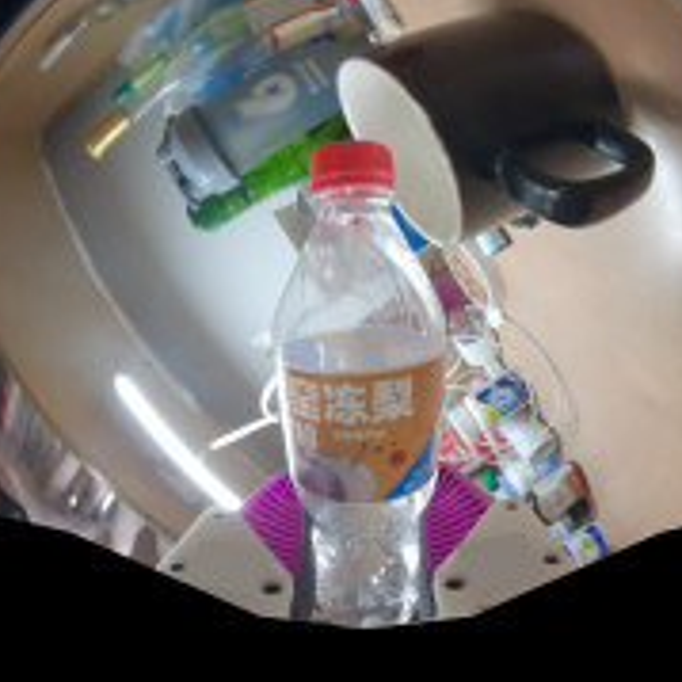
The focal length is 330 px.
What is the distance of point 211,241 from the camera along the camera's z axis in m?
0.551

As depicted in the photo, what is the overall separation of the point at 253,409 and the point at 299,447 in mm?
623

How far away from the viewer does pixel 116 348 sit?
434mm

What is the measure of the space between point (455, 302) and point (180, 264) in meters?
0.478

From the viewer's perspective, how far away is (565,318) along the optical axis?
22.7 centimetres

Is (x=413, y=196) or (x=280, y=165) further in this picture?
(x=280, y=165)

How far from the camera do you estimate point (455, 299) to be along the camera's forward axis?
0.429m

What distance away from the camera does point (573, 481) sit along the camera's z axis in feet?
1.043

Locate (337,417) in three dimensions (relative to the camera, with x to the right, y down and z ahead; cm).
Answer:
(-0.1, 2.0, 8.8)

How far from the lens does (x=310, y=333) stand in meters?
0.085

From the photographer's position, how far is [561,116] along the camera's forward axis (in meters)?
0.065

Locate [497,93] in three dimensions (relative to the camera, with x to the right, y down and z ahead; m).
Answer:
(0.041, -0.067, 0.064)

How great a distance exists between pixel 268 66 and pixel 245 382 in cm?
56.8

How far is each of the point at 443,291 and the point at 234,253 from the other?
0.369 meters

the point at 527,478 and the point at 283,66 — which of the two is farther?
the point at 527,478

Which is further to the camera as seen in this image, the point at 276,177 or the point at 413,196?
the point at 276,177

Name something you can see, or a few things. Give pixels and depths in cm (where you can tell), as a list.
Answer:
- clear plastic water bottle (356,379)
- beige tabletop (93,283): 44.3 cm
- black mug (504,123): 6.8 cm

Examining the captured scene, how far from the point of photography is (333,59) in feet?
0.704
